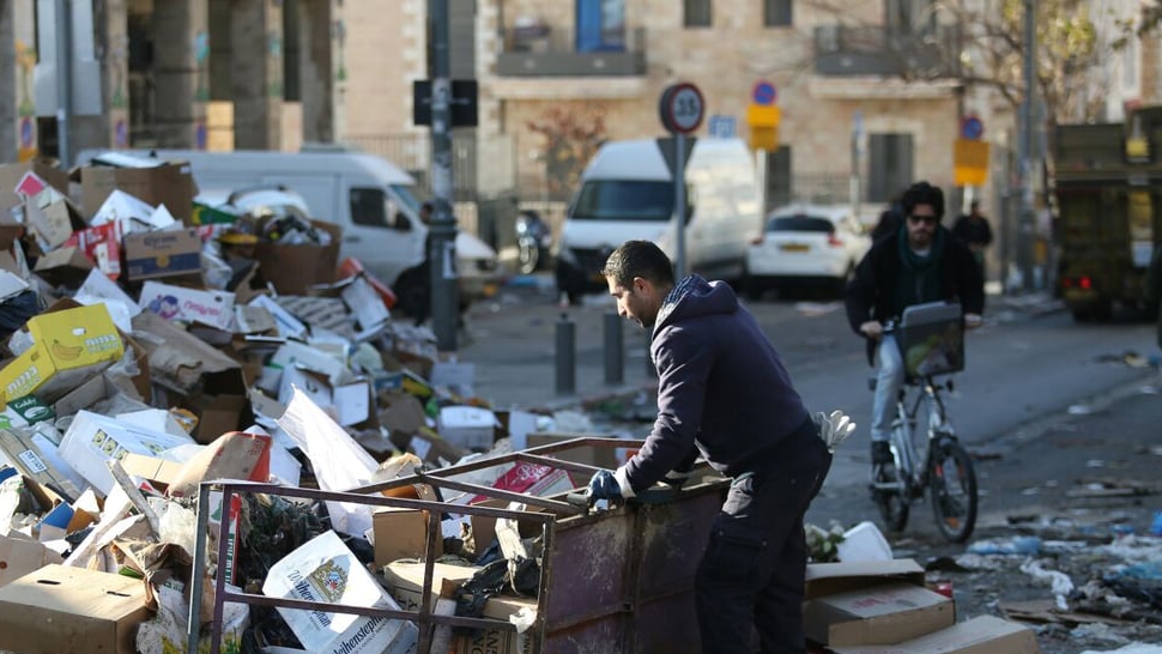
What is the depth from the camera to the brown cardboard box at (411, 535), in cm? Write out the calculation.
Opposite edges: (373, 540), (442, 540)
Real span across the view ≈ 23.7 cm
Span in pixels = 442 - 373 = 69 px
Focal length ≈ 3810 px
Distance = focal length × real span / span in pixels = 3810 × 23.7 / 69 = 1308.7 cm
